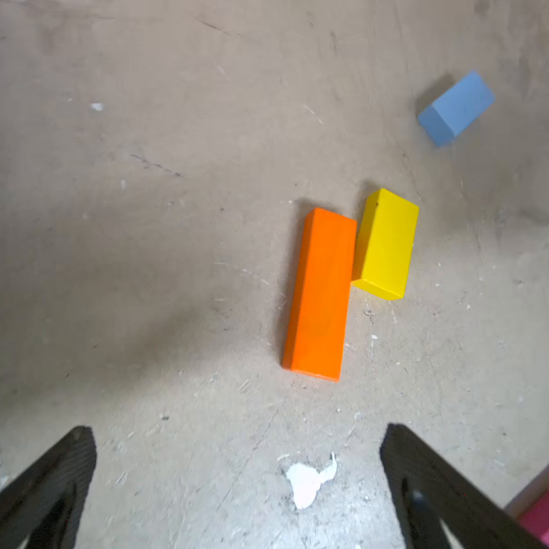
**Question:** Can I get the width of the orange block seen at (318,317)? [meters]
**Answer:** I'd say 0.032 m.

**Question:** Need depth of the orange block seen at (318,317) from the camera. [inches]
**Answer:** Roughly 6.7 in.

